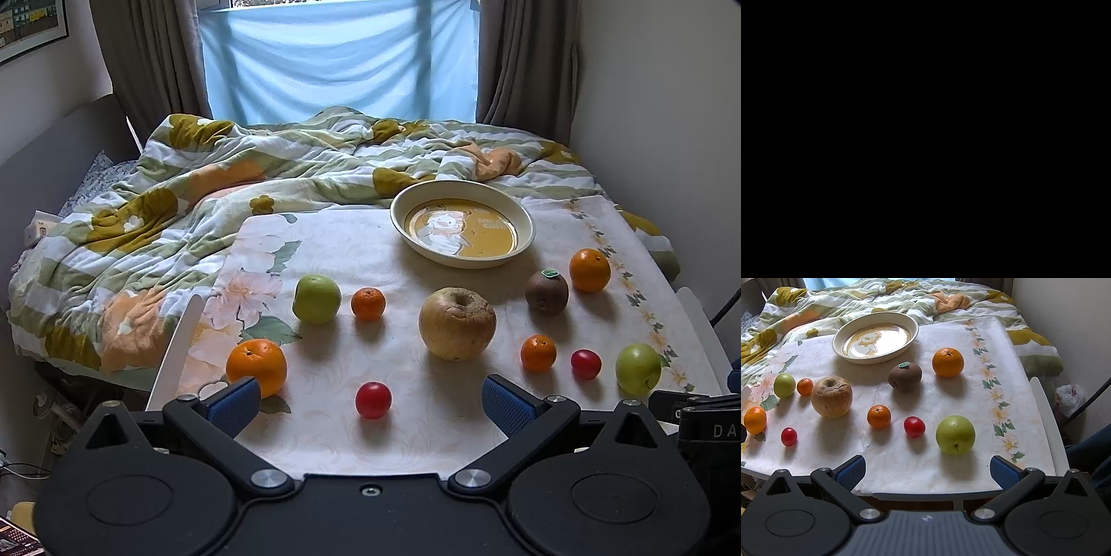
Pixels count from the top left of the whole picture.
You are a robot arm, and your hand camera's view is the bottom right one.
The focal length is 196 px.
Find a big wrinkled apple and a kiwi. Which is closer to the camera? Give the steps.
Big wrinkled apple: at (831, 397), depth ≈ 26.3 cm
Kiwi: at (905, 377), depth ≈ 30.9 cm
Compare the depths: 26.3 < 30.9
Closer: big wrinkled apple
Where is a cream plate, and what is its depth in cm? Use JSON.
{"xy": [875, 337], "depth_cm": 42.6}
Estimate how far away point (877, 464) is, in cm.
26.0
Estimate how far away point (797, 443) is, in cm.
27.6
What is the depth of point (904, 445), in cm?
27.8
